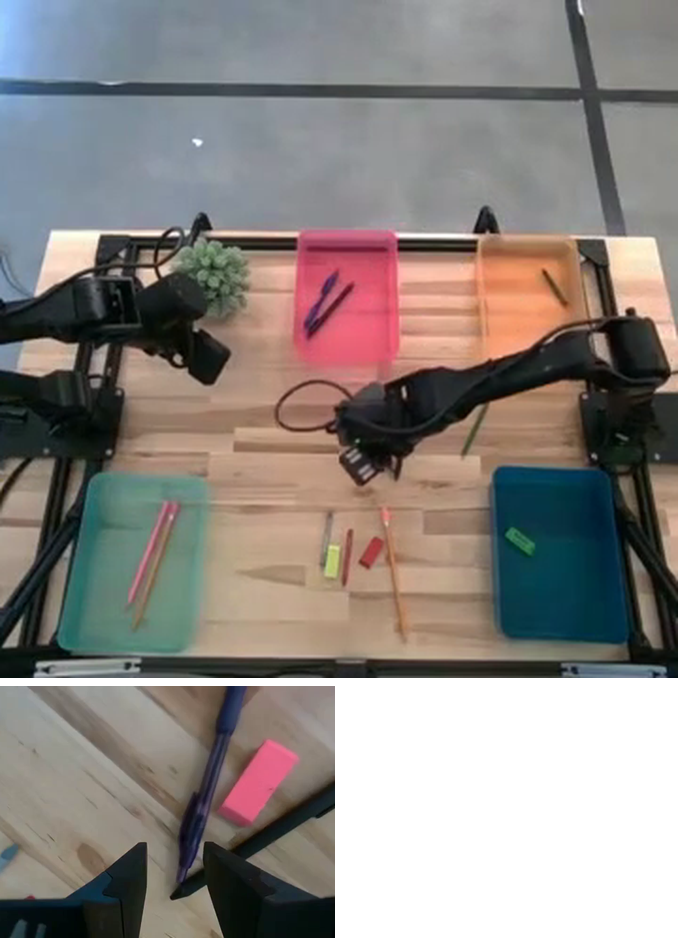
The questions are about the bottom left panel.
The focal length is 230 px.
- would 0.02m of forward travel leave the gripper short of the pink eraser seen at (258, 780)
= Yes
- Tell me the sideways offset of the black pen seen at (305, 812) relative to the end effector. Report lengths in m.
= right 0.077
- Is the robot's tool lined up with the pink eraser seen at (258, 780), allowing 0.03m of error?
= No
